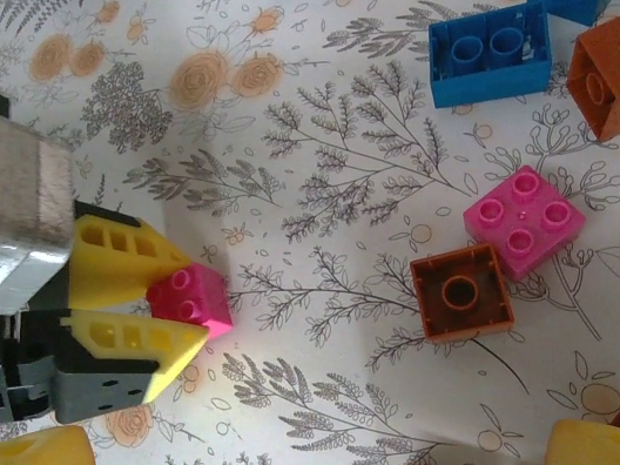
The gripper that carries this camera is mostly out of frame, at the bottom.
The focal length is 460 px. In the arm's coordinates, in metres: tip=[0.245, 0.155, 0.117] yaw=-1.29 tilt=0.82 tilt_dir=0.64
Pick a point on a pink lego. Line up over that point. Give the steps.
Pink lego: pixel (524, 216)
Where the gripper would land: (409, 433)
Gap right in the picture ≈ 0.053 m
Gap up in the picture ≈ 0.077 m
Picture right, in the arm's axes = (cos(yaw), sin(yaw)) = (cos(-1.29), sin(-1.29)) = (0.277, -0.961)
Picture up, in the arm's axes = (-sin(yaw), cos(yaw)) = (0.961, 0.277)
Move = gap right × picture right + gap up × picture up = 0.053 × (0.277, -0.961) + 0.077 × (0.961, 0.277) = (0.089, -0.030) m
Goal = tip + move = (0.245, 0.155) + (0.089, -0.030) = (0.334, 0.125) m
Length of the move = √(0.089² + (-0.030)²) = 0.094 m
Lined up already (within 0.02 m)? 0.094 ≥ 0.02, so no
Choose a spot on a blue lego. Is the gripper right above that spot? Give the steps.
Blue lego: pixel (490, 55)
Where the gripper would land: (409, 433)
Gap right in the picture ≈ 0.051 m
Gap up in the picture ≈ 0.154 m
Picture right, in the arm's axes = (cos(yaw), sin(yaw)) = (cos(-1.29), sin(-1.29)) = (0.277, -0.961)
Picture up, in the arm's axes = (-sin(yaw), cos(yaw)) = (0.961, 0.277)
Move = gap right × picture right + gap up × picture up = 0.051 × (0.277, -0.961) + 0.154 × (0.961, 0.277) = (0.162, -0.006) m
Goal = tip + move = (0.245, 0.155) + (0.162, -0.006) = (0.407, 0.149) m
Length of the move = √(0.162² + (-0.006)²) = 0.162 m
Lined up (within 0.02 m)? 0.162 ≥ 0.02, so no
